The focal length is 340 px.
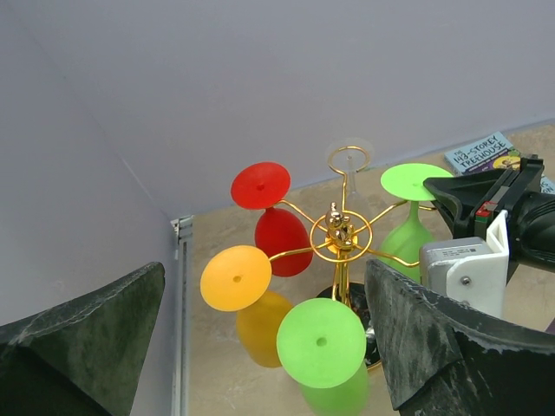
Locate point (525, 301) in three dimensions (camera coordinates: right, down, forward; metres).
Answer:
(0.405, 0.150, 0.553)

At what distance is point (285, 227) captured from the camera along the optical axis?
1.515 feet

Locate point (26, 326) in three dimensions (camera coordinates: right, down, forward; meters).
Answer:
(-0.060, 0.027, 0.079)

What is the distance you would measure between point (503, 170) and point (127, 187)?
2.106 ft

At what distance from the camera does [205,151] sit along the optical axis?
717mm

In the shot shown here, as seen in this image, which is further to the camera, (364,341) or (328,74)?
(328,74)

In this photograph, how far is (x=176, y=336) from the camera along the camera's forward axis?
663mm

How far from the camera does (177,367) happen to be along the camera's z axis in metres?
0.621

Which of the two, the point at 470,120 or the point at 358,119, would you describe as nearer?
the point at 358,119

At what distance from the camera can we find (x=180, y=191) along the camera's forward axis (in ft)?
2.581

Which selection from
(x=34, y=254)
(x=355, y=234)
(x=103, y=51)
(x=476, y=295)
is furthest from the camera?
(x=103, y=51)

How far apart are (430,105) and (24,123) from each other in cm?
72.9

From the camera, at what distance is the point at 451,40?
626 millimetres

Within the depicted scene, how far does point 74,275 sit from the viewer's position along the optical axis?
464mm

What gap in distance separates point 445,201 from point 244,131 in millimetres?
479

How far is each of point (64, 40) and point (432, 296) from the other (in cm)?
63.5

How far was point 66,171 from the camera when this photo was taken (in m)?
0.505
